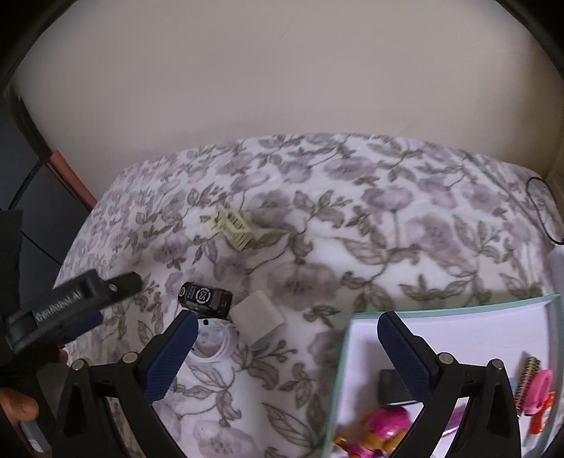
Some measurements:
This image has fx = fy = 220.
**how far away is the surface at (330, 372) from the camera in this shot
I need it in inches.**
6.7 inches

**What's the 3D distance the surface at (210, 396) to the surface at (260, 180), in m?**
0.305 meters

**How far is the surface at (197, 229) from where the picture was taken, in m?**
0.304 meters

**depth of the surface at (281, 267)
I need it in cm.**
24.0 centimeters

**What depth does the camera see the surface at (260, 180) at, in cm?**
33.1 centimeters

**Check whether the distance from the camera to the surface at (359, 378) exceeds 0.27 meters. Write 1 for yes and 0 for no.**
0

